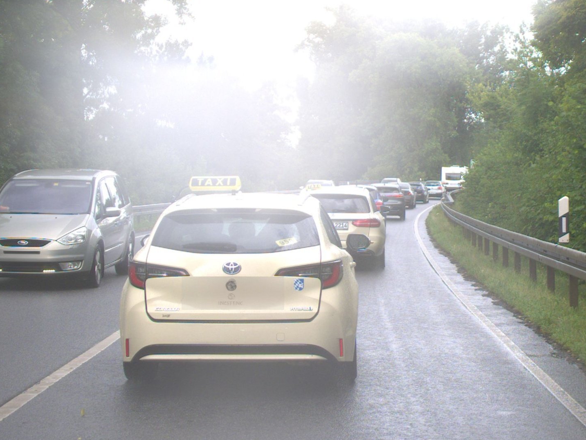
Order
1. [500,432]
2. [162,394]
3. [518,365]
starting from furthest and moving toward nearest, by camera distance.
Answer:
[518,365], [162,394], [500,432]

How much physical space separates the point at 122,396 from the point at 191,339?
0.76m

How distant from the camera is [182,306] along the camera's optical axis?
9528mm

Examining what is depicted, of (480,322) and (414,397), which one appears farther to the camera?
(480,322)

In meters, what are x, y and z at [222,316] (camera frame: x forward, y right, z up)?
(9.50, -0.48, -0.65)

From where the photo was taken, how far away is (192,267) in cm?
955

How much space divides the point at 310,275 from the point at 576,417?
2.01m

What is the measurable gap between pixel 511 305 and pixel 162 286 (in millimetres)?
8944

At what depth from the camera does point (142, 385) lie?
1002 centimetres

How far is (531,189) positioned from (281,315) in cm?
2072

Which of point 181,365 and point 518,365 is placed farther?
point 518,365

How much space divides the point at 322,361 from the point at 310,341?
1.18 feet

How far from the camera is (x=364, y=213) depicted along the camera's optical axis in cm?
2419

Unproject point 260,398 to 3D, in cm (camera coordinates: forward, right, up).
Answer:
(985, -23, -124)

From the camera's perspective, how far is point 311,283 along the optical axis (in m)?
9.55

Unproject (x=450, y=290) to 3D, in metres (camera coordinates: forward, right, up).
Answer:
(19.97, 2.25, -1.01)

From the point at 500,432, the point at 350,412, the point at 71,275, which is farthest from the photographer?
the point at 71,275

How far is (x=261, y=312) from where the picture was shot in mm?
9556

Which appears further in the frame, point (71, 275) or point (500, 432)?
point (71, 275)

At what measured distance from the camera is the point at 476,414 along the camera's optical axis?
945 centimetres

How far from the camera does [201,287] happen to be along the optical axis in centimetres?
951

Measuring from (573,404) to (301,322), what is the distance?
199 centimetres

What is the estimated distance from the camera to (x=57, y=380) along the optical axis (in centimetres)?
1081
